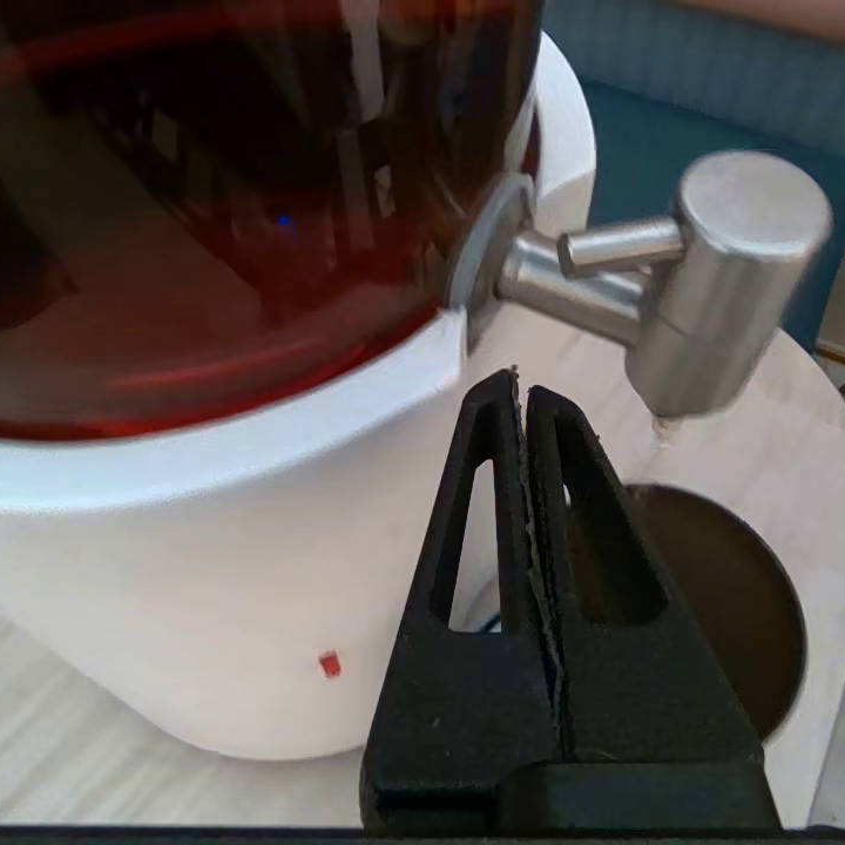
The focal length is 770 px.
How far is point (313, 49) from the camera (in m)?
0.103
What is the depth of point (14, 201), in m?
0.102
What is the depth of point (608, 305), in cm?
14.8
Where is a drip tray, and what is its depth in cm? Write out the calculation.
Pixel: (717, 555)
Endpoints: (682, 490), (796, 697)
Span in the image = √((796 − 682)² + (697 − 490)²) = 236 px
True span ≈ 6.0 cm
Depth = focal length × true span ÷ span in the image = 770 × 6.0 ÷ 236 = 19.6 cm
